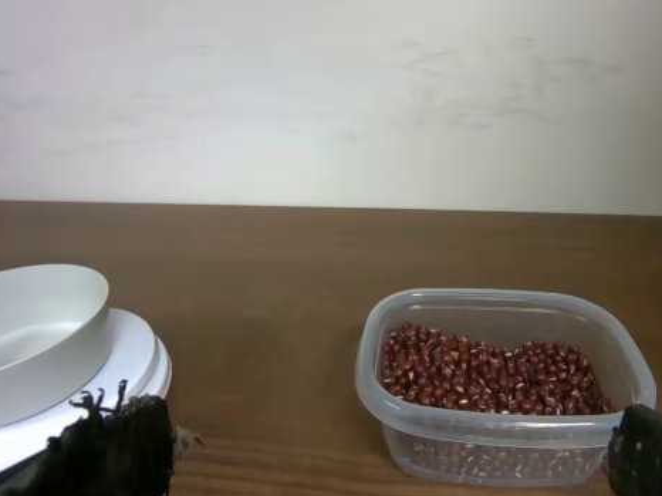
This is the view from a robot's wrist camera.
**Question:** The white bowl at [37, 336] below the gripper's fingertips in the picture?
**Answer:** No

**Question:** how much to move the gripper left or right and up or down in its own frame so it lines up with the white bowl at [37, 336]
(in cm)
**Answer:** Left 25.7 centimeters, then down 11.5 centimeters

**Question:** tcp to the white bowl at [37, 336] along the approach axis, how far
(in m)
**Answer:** Approximately 0.197 meters

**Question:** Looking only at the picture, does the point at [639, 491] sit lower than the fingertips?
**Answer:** Yes

